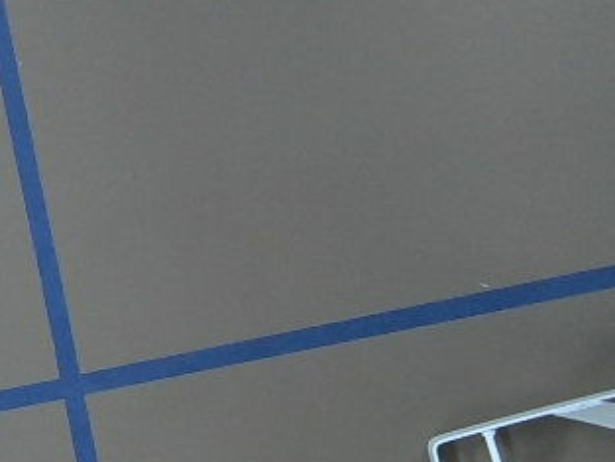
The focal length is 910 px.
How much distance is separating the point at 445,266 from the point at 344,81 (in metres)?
0.099

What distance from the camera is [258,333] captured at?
1.398ft

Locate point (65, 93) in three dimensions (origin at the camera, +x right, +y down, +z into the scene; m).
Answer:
(-0.117, -0.067, 0.438)

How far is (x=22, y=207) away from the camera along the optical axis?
16.95 inches

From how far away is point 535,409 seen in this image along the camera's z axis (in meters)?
0.425

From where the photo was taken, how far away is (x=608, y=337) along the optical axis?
1.414 feet

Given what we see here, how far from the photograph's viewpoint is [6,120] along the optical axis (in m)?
0.436

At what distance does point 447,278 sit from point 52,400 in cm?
19.4

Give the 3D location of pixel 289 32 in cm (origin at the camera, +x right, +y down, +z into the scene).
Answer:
(-0.9, -9.4, 44.5)

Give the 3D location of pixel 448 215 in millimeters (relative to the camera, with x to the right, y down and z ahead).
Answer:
(64, -7, 436)

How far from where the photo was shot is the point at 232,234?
432 millimetres

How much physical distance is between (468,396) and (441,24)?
0.173 metres

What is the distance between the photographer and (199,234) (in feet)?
1.414

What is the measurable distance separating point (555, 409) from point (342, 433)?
9.2 centimetres

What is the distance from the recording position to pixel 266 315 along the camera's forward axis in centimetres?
42.7

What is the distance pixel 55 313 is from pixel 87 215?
5.0cm

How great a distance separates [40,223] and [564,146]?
0.247m

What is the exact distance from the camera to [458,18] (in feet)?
1.469
